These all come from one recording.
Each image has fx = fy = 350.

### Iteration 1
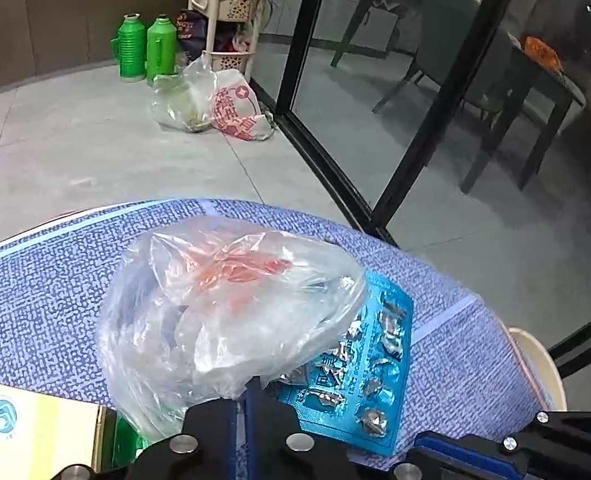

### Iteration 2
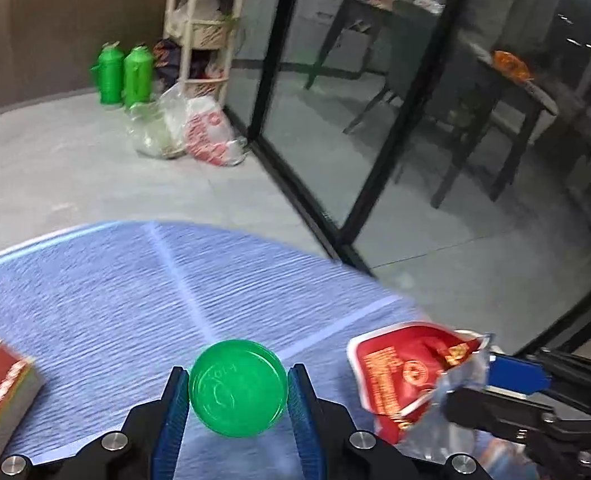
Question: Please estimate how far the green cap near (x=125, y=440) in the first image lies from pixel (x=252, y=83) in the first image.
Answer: 63.9 inches

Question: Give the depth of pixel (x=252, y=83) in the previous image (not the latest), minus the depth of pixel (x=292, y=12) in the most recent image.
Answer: 17.0 inches

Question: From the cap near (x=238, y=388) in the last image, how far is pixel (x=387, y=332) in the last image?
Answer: 3.7 inches

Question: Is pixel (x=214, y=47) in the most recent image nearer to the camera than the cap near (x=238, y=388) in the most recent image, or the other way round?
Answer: the cap near (x=238, y=388) in the most recent image

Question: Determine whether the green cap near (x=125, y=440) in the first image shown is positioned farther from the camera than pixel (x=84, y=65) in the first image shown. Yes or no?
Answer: no

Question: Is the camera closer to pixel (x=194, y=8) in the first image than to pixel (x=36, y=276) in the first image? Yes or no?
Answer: no

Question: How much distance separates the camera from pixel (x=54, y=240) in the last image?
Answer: 8.4 inches

